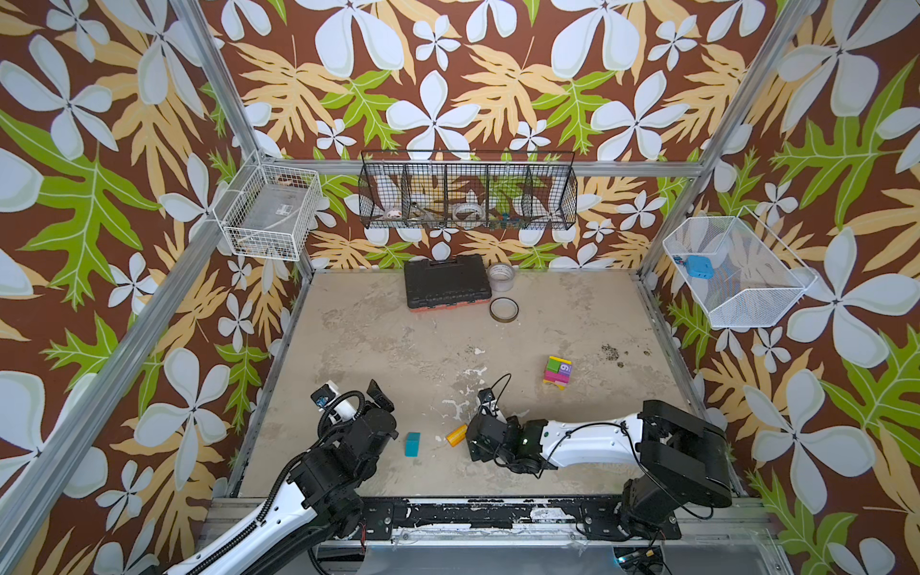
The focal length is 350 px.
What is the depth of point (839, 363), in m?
0.604
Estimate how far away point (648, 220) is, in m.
1.109
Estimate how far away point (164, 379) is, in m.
0.649
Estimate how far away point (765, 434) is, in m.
0.762
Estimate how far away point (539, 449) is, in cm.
59.1
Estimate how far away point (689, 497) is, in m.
0.462
